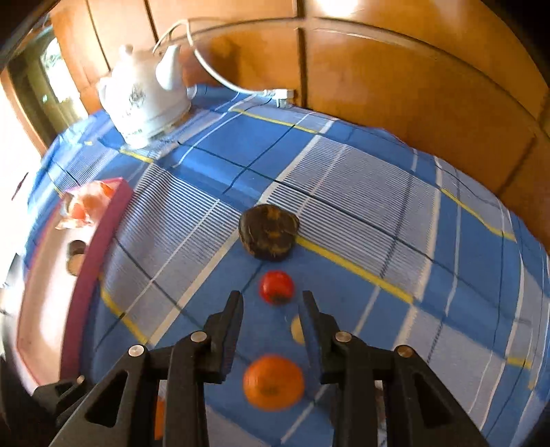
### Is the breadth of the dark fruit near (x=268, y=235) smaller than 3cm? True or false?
false

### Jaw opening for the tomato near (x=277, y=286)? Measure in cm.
2.6cm

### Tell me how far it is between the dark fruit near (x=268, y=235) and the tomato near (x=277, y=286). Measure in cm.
4.1cm

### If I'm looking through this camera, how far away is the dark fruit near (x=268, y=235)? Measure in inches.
6.5in

